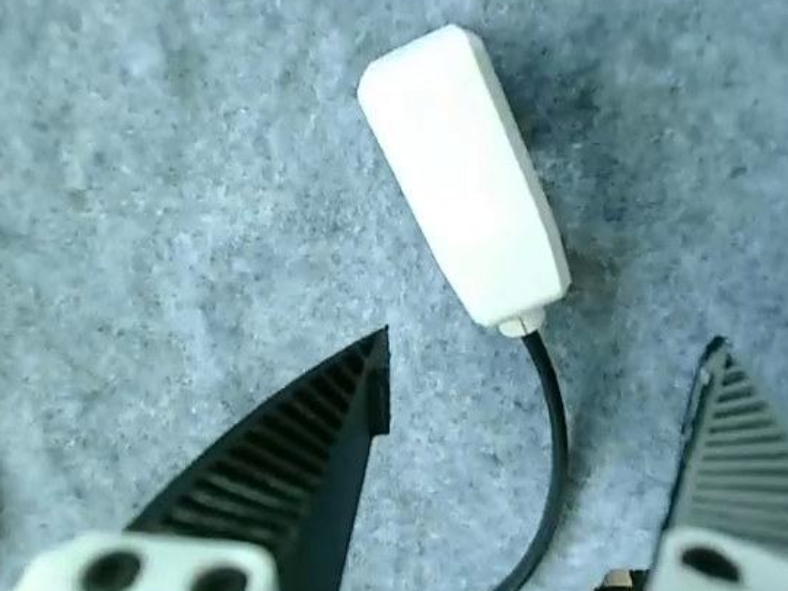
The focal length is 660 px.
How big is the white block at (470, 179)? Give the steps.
Physical size ≈ 5.6 cm
Opposite edges: (408, 44), (537, 325)
Size in pixels = √((537 - 408)² + (325 - 44)²) = 309 px
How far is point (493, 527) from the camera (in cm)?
16.8
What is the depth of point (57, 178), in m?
0.14
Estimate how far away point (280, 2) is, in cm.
12.6
